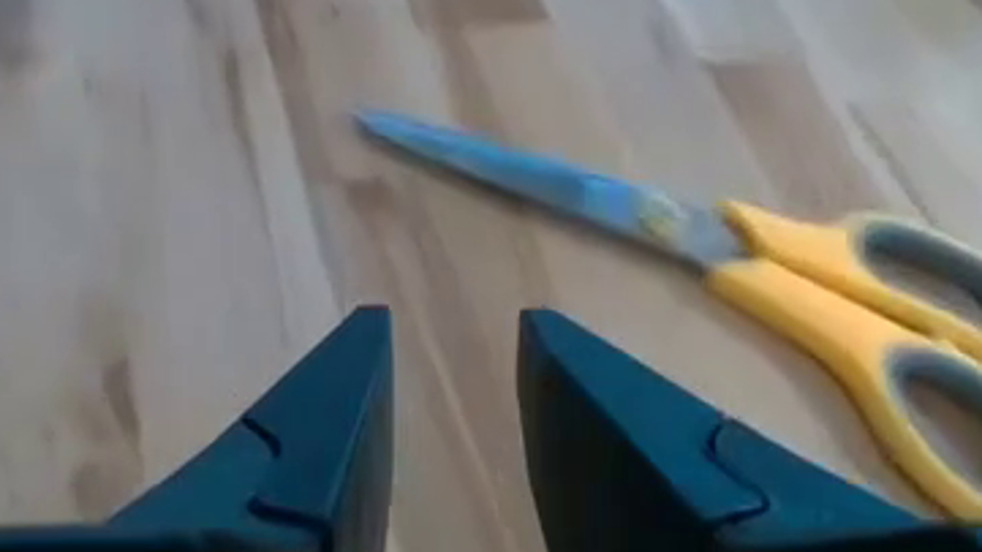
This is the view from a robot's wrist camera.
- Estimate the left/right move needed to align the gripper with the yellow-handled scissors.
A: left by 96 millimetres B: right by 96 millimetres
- B: right by 96 millimetres
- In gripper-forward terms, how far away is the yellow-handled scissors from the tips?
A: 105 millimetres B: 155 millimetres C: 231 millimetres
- A: 105 millimetres
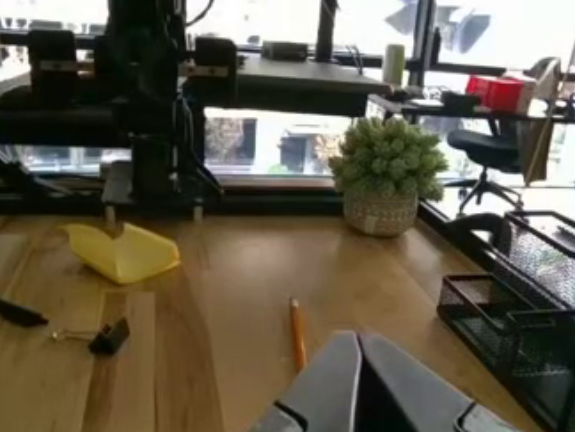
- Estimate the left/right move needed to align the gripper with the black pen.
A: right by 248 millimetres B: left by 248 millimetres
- B: left by 248 millimetres
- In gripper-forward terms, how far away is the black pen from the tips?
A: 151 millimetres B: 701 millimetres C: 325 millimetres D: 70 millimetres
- C: 325 millimetres
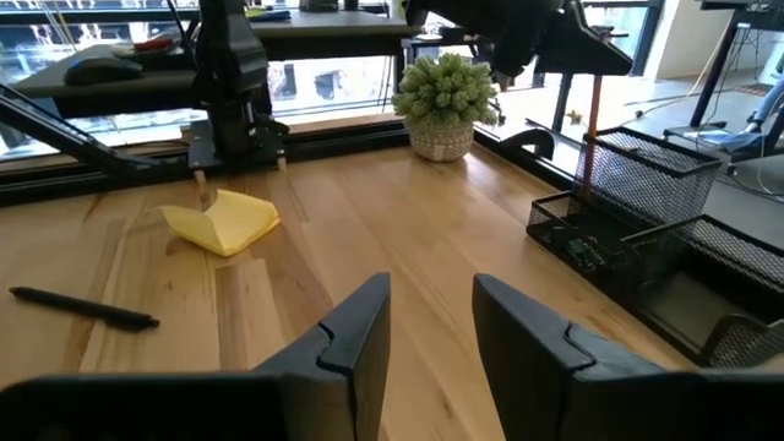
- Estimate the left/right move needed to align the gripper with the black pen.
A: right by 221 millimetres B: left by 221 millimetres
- B: left by 221 millimetres
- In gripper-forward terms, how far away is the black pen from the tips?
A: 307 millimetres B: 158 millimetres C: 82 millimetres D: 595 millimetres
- B: 158 millimetres
